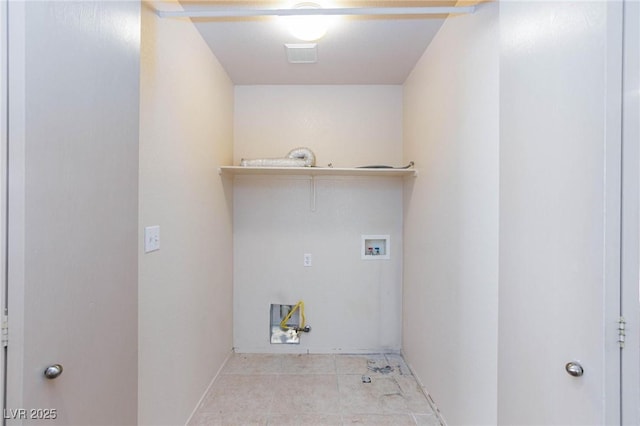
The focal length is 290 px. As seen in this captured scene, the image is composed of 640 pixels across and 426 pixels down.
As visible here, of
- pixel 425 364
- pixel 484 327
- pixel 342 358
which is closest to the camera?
pixel 484 327

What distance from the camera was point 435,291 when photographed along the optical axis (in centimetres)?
190

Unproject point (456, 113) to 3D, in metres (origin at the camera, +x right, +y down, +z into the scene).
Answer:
(0.76, -0.55, 1.60)

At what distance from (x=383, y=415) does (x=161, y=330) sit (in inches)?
58.6

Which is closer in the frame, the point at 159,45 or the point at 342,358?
the point at 159,45

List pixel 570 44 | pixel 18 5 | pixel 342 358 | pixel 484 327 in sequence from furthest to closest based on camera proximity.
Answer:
1. pixel 342 358
2. pixel 484 327
3. pixel 570 44
4. pixel 18 5

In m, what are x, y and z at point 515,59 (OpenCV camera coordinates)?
(0.68, -0.53, 1.00)

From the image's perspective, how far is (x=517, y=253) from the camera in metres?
1.00

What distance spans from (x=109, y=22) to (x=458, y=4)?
64.8 inches

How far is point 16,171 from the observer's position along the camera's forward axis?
0.65m

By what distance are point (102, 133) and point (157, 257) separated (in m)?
0.74

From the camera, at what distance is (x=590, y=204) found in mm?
725

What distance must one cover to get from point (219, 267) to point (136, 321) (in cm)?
124

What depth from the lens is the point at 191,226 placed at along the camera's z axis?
1808 mm

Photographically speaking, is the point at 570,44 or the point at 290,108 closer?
the point at 570,44

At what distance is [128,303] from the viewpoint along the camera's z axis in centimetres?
104

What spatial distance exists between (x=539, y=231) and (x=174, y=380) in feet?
6.14

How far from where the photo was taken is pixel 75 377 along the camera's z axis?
2.67 feet

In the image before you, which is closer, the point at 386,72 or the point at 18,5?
the point at 18,5

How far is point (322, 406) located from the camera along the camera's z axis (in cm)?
197

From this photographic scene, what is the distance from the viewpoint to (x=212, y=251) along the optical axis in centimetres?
217

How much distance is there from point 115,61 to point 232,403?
2.10m

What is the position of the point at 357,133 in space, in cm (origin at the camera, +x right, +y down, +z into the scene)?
(36, -76, 276)
